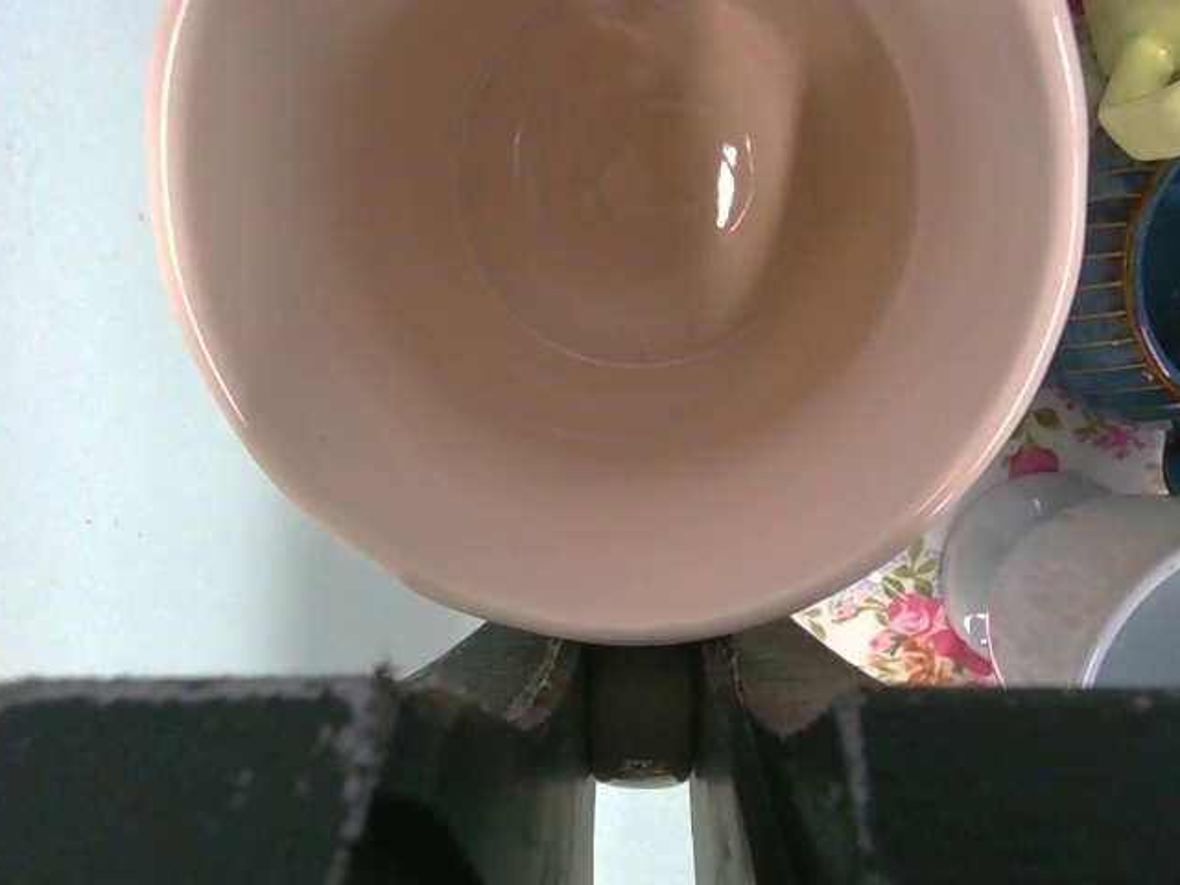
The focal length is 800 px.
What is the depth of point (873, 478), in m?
0.09
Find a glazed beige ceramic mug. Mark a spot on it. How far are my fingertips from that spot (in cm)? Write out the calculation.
Where the fingertips would meet: pixel (643, 537), depth ≈ 14.9 cm
Glazed beige ceramic mug: pixel (620, 257), depth ≈ 14.1 cm
Forward = object depth - fingertip depth = 14.1 - 14.9 = -0.8 cm
Right of the fingertips ≈ -0.4 cm
Down from the fingertips ≈ -5.0 cm
Straight-line distance = sqrt(forward^2 + right^2 + down^2) = sqrt((-0.8)^2 + (-0.4)^2 + (-5.0)^2) = 5.1 cm
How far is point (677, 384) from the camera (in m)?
0.13
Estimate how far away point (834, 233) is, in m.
0.12
